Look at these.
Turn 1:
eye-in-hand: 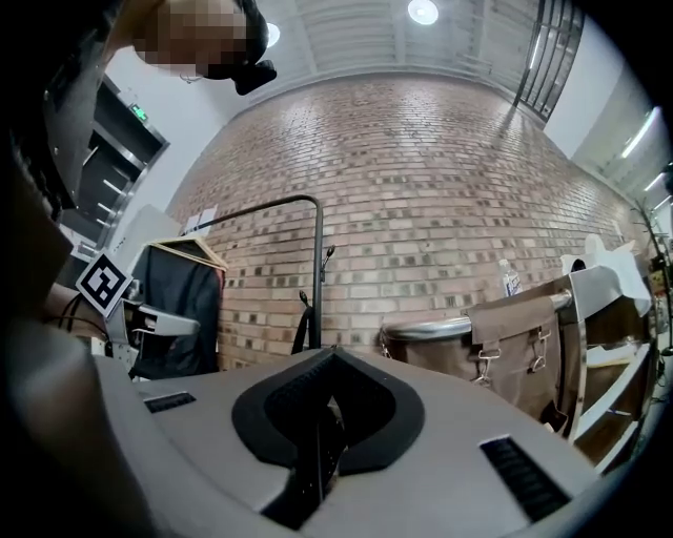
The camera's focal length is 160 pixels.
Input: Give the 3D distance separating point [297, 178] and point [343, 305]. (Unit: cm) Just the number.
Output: 89.6
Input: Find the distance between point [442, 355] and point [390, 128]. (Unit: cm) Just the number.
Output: 160.2
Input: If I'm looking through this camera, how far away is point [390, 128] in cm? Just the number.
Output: 104.2
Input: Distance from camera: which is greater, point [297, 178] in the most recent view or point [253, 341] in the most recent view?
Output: point [297, 178] in the most recent view
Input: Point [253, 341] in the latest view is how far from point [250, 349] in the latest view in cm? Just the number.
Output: 4.3
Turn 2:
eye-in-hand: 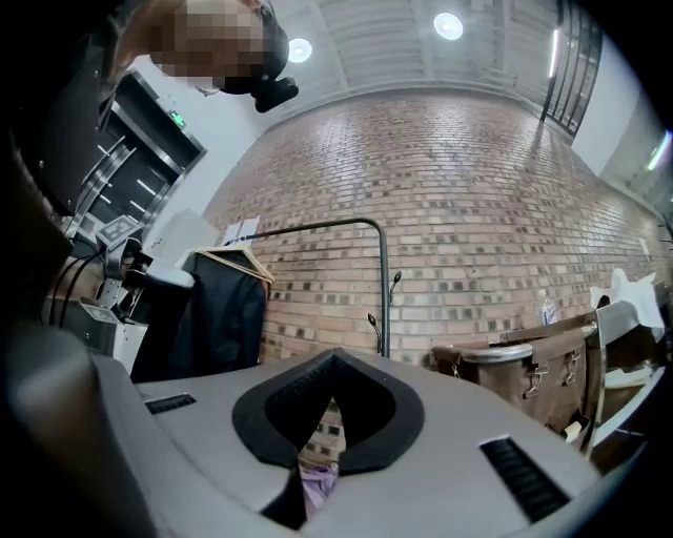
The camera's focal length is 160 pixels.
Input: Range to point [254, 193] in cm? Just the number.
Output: 158.2
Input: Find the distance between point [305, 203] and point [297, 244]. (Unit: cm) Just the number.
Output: 39.0
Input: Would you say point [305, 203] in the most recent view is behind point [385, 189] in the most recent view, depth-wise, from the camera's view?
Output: yes
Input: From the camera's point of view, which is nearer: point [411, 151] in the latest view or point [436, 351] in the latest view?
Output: point [436, 351] in the latest view
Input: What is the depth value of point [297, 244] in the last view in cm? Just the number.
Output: 102.2
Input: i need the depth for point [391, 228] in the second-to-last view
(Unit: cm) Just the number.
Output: 72.8
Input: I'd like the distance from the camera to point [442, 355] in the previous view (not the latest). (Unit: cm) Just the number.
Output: 18.7
